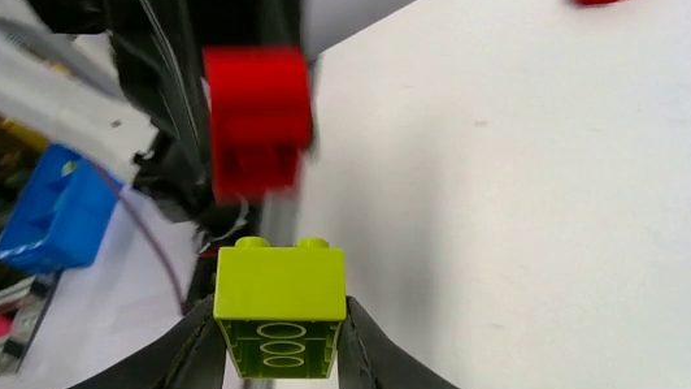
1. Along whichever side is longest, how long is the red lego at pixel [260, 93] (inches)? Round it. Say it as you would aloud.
two inches
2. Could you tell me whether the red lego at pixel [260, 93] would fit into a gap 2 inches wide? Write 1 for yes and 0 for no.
1
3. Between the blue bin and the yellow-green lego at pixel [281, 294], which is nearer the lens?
the yellow-green lego
